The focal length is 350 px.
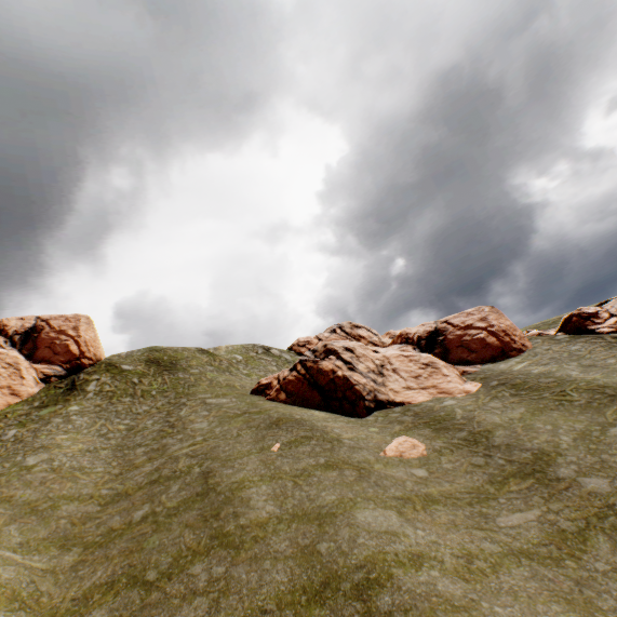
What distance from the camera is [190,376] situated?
37.1 meters

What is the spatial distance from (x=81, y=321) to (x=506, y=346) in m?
48.8

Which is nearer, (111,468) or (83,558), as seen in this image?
(83,558)

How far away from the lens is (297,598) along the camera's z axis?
9805mm

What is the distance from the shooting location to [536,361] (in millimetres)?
27061

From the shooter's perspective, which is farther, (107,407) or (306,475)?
(107,407)

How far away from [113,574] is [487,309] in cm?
3449

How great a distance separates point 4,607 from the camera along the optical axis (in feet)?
34.5

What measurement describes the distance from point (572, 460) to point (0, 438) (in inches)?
1457

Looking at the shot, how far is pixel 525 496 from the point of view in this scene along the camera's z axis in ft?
45.2

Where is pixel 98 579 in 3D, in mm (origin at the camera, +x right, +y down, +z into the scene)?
(-7533, 9786, 11903)

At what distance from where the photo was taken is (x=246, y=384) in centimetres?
3724

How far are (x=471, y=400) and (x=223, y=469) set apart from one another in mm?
16450

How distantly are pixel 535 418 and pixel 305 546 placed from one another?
47.7ft

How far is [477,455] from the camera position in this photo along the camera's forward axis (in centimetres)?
1702

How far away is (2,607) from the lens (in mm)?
10500

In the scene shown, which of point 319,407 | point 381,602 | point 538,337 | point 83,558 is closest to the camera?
point 381,602

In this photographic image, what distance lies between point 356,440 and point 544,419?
10020 millimetres

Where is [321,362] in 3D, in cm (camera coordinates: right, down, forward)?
(108, 484, 2995)

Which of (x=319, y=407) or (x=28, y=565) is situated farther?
(x=319, y=407)

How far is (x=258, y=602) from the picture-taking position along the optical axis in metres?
9.86

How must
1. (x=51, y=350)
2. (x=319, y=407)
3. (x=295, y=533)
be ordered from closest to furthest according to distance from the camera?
(x=295, y=533), (x=319, y=407), (x=51, y=350)

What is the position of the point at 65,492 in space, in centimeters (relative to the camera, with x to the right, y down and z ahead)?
(-1297, 987, 1775)
